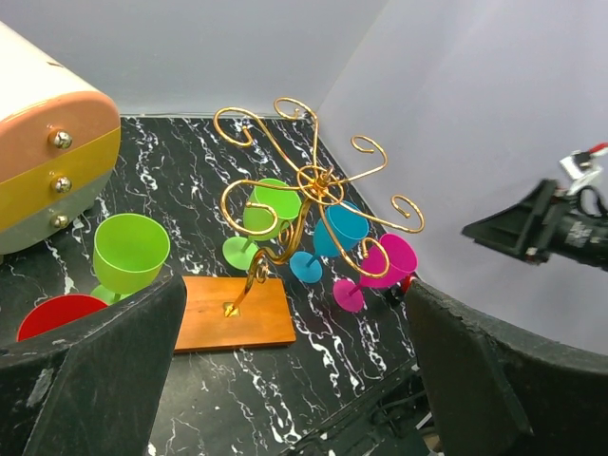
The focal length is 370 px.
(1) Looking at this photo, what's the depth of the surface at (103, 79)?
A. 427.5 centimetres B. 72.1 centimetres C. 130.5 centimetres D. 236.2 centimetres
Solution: B
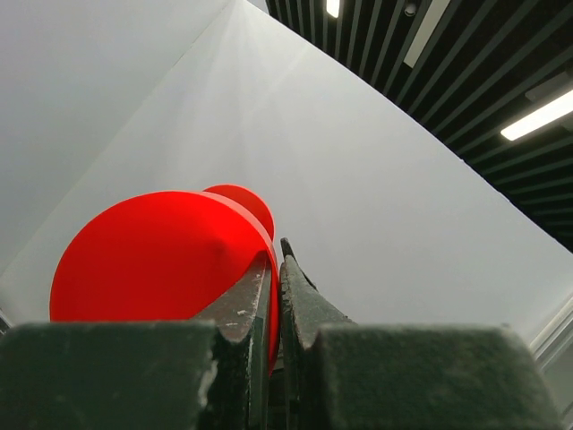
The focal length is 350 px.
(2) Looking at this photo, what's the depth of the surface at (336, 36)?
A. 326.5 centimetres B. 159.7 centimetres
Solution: A
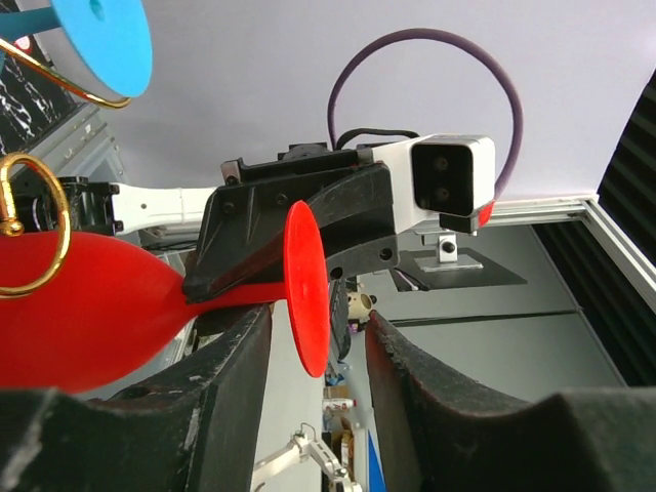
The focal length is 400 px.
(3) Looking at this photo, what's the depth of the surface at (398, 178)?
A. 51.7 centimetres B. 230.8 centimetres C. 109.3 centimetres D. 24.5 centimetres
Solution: D
